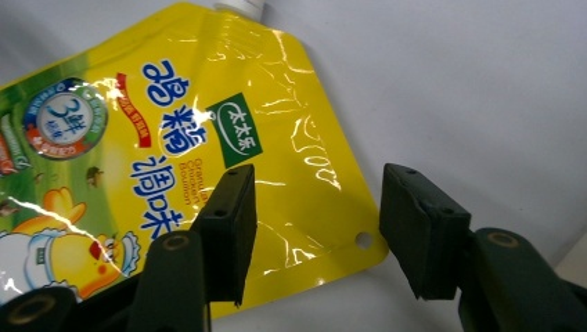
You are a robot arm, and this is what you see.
* **the surface at [467, 220] z distance from camera:** 66 mm
* **the surface at [198, 248] or the surface at [489, 39] nearer camera:** the surface at [198, 248]
* **the surface at [15, 161] depth estimate:** 148 mm
* **range the surface at [195, 115] to the surface at [133, 190]:** 45 mm
* **3D distance between the surface at [467, 220] and the surface at [198, 248]:** 59 mm
